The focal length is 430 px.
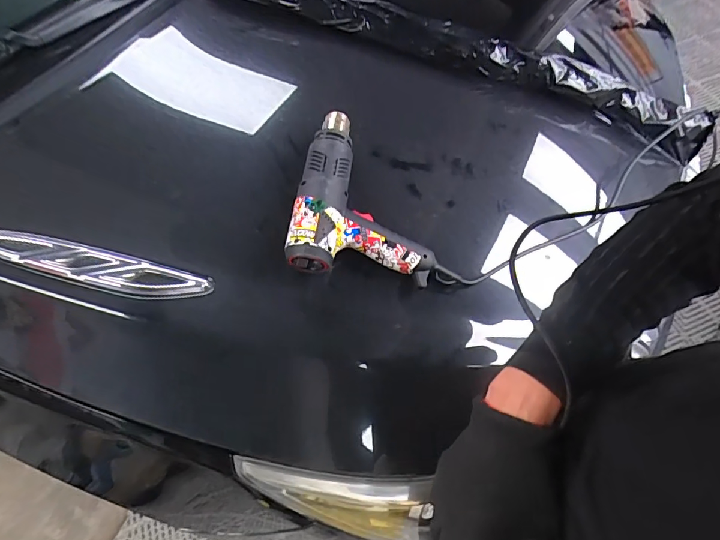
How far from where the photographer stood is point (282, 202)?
56.7 cm

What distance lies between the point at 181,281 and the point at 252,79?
0.951m

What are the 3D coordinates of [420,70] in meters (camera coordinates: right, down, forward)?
(0.091, -0.302, 0.657)

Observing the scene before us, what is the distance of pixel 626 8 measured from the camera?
4.978ft

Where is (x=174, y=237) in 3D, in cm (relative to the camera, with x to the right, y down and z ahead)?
(-23.1, -4.1, 53.9)

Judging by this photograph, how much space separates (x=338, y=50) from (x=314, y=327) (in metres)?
0.407

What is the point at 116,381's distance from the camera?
500 millimetres

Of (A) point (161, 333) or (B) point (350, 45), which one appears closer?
(A) point (161, 333)

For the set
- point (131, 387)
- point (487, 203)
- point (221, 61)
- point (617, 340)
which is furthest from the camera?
point (221, 61)

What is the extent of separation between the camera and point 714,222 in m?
0.327

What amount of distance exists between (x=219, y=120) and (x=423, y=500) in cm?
141.0

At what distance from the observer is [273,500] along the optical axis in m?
0.543

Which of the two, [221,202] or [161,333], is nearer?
[161,333]

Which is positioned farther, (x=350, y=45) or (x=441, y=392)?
(x=350, y=45)

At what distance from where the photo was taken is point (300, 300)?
538mm

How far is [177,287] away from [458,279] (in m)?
0.347

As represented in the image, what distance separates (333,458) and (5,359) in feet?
1.319

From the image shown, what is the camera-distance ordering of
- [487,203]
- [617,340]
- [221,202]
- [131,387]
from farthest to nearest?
[487,203], [221,202], [131,387], [617,340]

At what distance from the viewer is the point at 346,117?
1.799 feet

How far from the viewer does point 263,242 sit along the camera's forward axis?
552 millimetres

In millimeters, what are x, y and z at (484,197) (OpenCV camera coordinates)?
(178, -105, 622)

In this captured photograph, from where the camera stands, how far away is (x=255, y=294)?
1.741ft

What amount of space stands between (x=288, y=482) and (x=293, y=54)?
59.4cm
